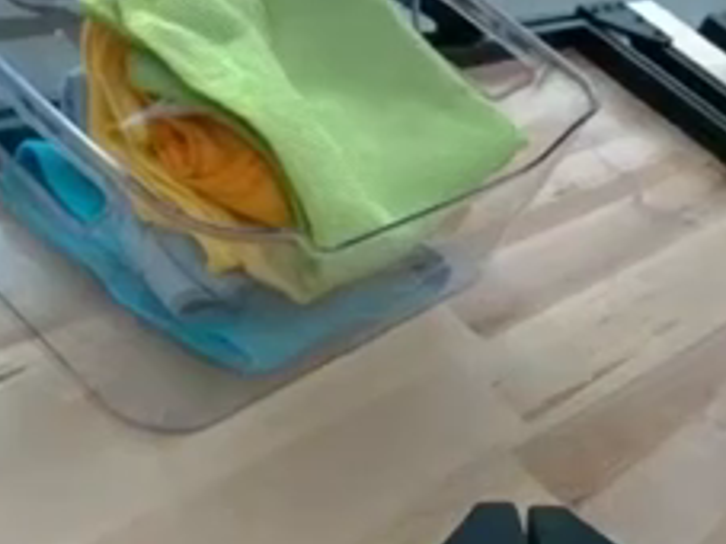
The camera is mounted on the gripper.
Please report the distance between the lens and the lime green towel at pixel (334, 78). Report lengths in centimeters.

45.4 cm

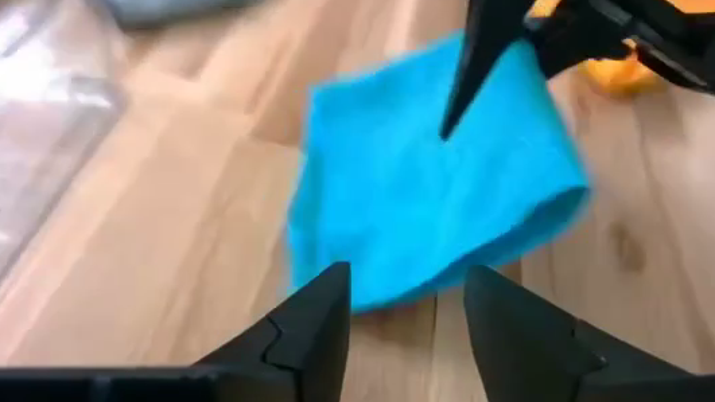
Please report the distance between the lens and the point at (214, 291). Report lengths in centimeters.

21.0 cm

